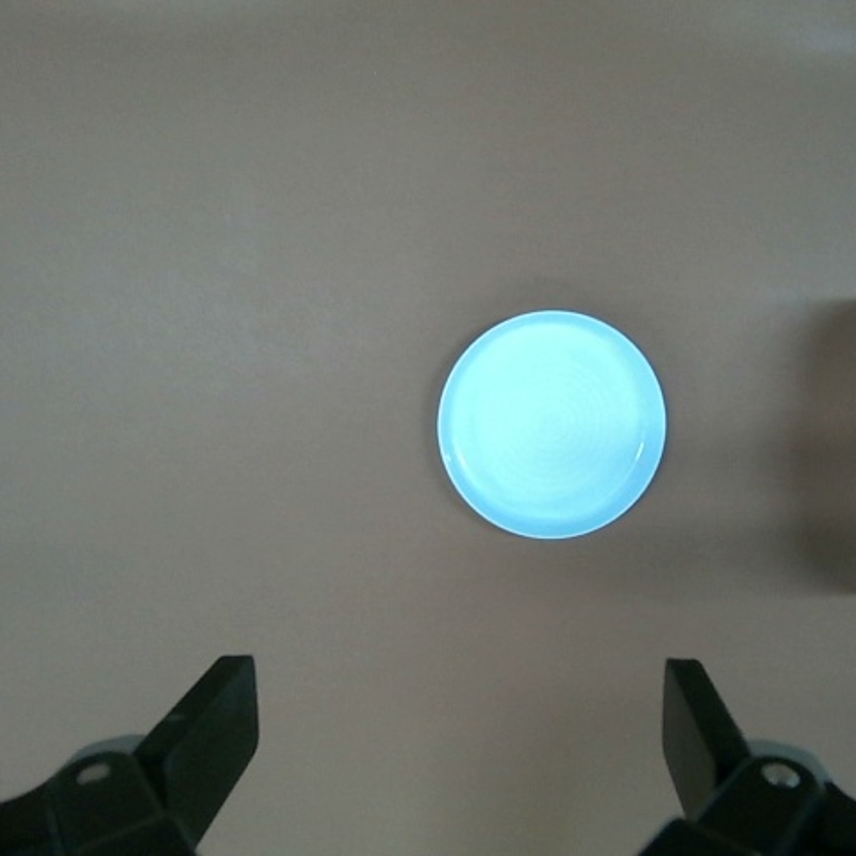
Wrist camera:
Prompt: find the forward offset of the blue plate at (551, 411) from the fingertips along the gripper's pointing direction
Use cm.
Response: 41.5 centimetres

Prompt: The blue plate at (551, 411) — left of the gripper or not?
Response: no

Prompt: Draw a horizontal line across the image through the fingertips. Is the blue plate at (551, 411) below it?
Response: no

